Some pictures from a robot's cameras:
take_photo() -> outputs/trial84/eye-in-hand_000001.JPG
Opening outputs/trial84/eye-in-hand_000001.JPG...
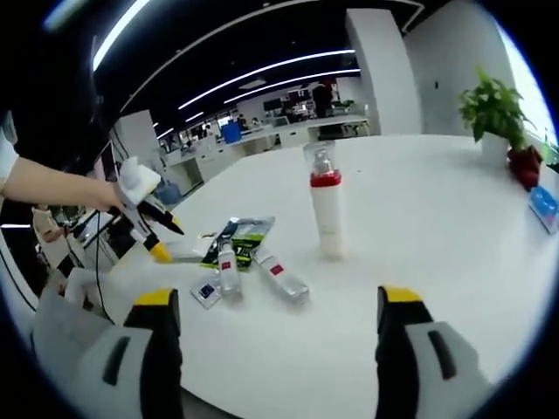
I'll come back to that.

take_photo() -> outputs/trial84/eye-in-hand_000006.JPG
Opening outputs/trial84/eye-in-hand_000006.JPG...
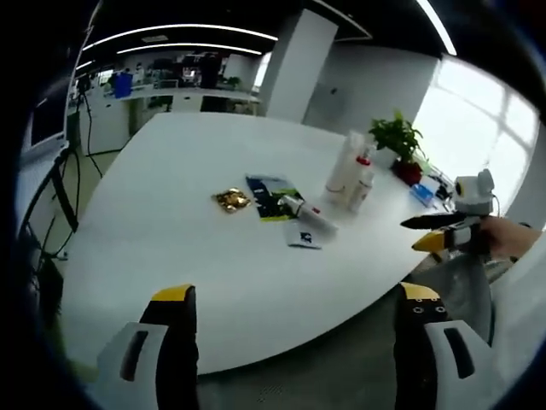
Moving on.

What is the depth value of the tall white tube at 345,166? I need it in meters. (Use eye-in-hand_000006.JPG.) 0.390 m
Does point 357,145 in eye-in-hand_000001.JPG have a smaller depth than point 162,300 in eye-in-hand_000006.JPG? no
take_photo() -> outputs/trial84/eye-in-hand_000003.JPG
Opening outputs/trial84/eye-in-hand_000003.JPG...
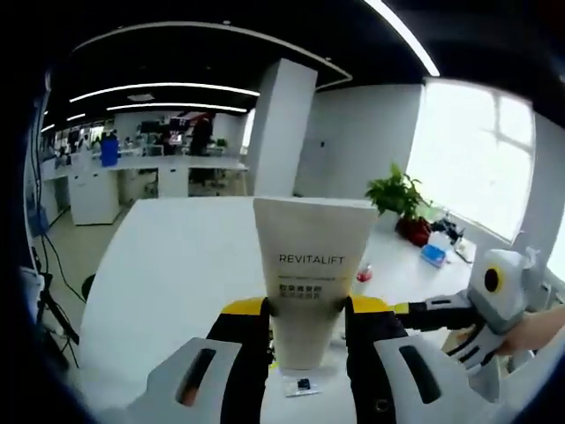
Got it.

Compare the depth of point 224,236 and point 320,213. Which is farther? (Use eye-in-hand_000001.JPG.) point 224,236
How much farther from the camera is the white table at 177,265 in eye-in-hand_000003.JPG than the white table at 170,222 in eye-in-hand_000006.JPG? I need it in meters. 0.169 m
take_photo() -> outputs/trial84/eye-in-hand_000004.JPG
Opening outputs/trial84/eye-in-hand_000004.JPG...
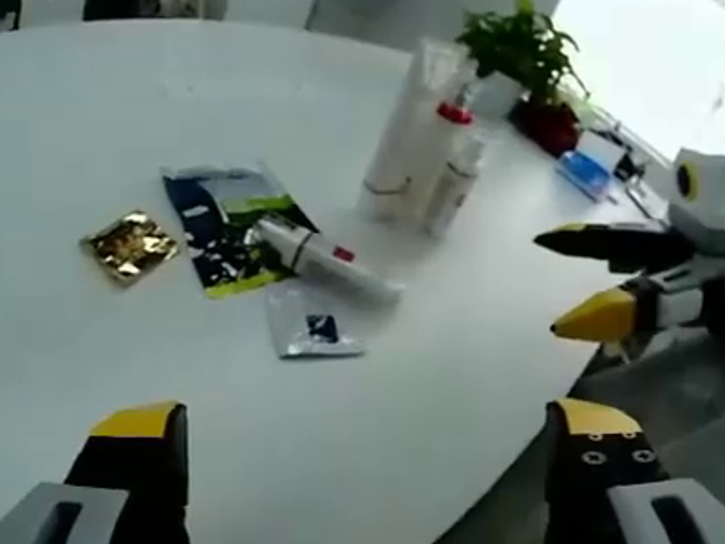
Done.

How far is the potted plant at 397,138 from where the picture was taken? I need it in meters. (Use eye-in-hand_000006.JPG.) 0.876 m
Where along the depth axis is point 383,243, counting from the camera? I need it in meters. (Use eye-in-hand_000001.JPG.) 0.248 m
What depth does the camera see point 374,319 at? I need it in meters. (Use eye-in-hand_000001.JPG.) 0.155 m
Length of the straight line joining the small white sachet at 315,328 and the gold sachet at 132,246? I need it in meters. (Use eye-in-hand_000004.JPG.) 0.153 m
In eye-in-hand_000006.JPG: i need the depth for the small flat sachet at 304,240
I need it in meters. 0.314 m
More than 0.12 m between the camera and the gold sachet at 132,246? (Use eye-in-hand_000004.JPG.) yes
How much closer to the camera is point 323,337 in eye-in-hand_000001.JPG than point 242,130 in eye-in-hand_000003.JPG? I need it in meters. 4.957 m
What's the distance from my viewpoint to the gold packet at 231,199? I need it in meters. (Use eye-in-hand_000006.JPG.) 0.343 m
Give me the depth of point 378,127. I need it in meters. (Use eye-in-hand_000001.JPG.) 2.148 m
